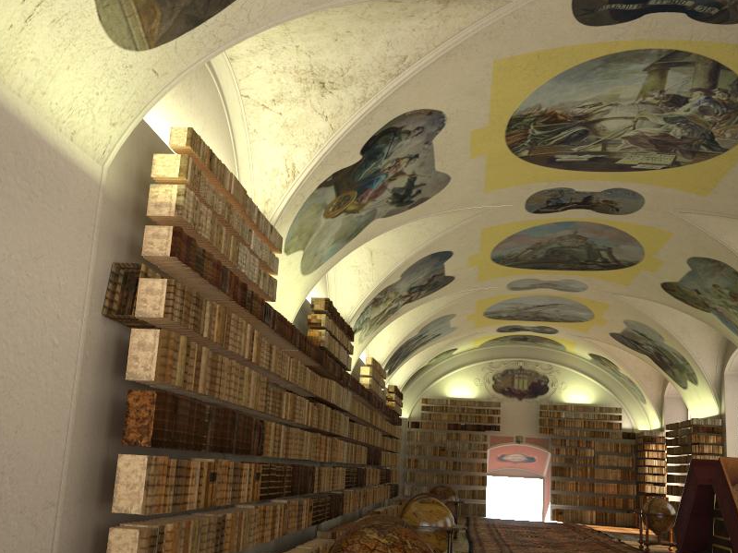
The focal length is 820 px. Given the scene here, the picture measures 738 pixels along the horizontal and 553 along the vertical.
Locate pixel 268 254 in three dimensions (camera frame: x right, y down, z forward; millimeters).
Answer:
(-1306, -287, 10643)

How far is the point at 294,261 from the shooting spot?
13.4 metres

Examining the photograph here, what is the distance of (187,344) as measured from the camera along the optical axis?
25.4 ft

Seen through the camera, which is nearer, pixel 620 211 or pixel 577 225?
pixel 620 211

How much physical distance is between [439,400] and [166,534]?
93.3 ft

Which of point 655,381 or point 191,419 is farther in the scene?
point 655,381

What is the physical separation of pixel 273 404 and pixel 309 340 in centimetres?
260

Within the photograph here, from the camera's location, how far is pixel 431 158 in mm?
13648

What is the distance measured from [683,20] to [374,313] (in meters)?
11.9

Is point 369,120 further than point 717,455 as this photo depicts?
No

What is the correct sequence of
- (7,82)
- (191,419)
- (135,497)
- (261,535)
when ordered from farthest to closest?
1. (261,535)
2. (191,419)
3. (135,497)
4. (7,82)

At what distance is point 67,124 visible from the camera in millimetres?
6456

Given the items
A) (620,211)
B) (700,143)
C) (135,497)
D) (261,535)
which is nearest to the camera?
(135,497)

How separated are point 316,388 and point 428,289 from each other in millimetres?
8606

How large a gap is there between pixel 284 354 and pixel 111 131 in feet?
17.9

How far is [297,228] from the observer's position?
41.3ft

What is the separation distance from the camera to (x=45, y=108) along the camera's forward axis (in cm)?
613

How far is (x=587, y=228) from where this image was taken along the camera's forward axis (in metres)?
19.1

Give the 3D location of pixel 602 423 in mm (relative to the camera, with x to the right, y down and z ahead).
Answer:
(9818, 6170, 34246)

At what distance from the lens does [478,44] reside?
10.5 m

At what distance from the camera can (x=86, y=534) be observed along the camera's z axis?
718cm

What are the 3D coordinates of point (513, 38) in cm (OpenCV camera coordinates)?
(185, -306, 1058)

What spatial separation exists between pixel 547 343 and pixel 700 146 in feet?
73.0
